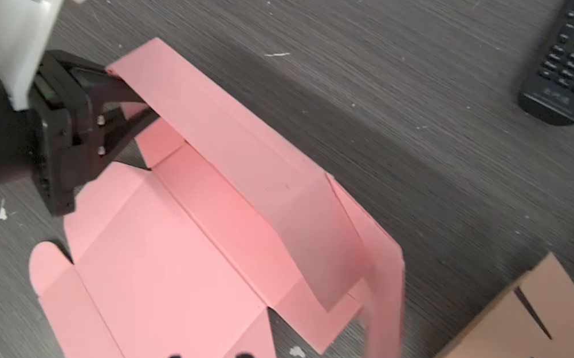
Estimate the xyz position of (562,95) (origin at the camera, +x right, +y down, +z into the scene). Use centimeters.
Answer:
(20.8, -6.3, 34.5)

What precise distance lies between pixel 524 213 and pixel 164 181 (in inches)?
11.25

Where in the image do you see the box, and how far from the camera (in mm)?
(173, 259), 304 mm

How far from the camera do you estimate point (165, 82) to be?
21.8 cm

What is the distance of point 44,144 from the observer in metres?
0.17

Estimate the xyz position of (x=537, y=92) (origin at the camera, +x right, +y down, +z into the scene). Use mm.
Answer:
(191, -66, 344)

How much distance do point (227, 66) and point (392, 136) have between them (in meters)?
0.16

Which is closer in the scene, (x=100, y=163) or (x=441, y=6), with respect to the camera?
(x=100, y=163)

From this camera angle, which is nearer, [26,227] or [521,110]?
[26,227]

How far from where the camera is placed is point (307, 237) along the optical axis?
0.18 metres

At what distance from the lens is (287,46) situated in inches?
14.57

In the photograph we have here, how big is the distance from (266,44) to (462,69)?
0.18 meters

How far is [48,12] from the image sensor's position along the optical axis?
0.17 m

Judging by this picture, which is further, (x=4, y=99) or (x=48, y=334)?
(x=48, y=334)

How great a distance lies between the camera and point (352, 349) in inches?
12.15

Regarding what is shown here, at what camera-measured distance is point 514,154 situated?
35.5 centimetres

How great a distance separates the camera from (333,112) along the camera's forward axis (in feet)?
1.17

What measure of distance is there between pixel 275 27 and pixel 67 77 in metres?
0.23
